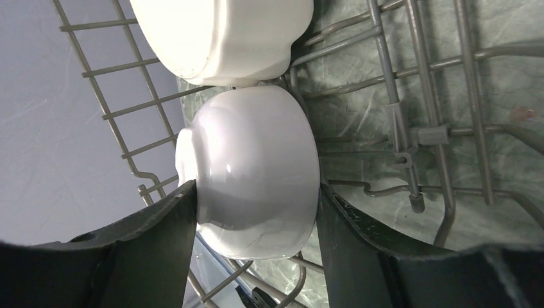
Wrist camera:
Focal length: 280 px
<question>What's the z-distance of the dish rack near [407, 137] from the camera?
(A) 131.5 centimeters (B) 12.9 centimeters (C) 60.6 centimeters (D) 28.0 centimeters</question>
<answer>B</answer>
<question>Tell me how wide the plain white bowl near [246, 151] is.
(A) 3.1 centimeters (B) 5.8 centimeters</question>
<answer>B</answer>
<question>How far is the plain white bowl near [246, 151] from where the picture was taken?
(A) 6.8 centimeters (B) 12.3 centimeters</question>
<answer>B</answer>
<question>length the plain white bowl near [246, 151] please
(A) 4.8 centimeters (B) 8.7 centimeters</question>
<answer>B</answer>
